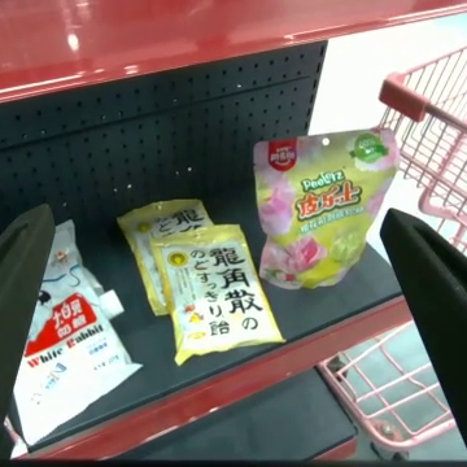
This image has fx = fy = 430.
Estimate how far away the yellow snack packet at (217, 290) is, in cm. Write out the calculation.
True size ≈ 12.0 cm
Opposite edges: (167, 301), (259, 281)
Apparent size = √((259 - 167)² + (301 - 281)²) = 94 px
Depth = focal length × true size / apparent size = 430 × 12.0 / 94 = 54.9 cm
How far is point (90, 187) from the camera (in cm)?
59.2
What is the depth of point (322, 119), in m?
0.71
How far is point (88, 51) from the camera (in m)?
0.17
